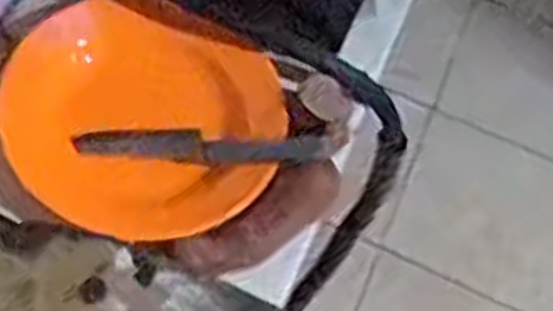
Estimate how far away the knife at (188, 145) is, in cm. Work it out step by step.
Edges: (72, 145), (335, 150)
Actual size across the view: about 19.8 cm
Size in pixels = sqrt((335 - 72)^2 + (150 - 145)^2) = 263 px
Focal length: about 980 px
Distance = focal length * actual size / size in pixels = 980 * 19.8 / 263 = 73.8 cm
